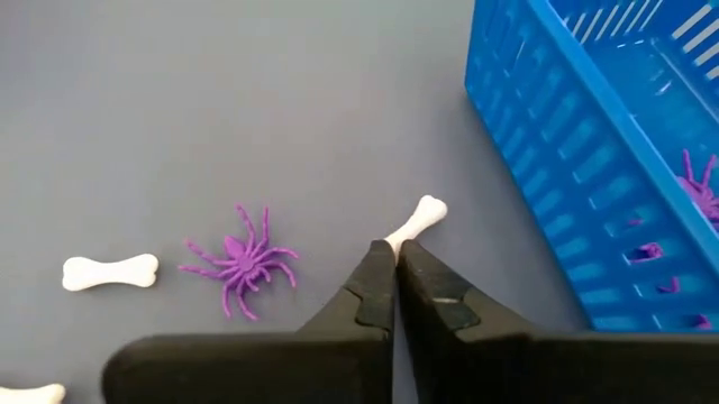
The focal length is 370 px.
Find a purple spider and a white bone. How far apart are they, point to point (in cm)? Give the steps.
Purple spider: pixel (248, 263), depth ≈ 10.8 cm
White bone: pixel (85, 273), depth ≈ 10.4 cm
Difference in the image plane ≈ 4.5 cm
Depth difference = 10.8 − 10.4 = 0.4 cm
Total distance = √(difference in the image plane² + depth difference²) = √(4.5² + 0.4²) = 4.5 cm
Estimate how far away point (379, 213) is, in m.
0.118
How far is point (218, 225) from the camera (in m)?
0.114
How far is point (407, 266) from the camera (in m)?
0.088
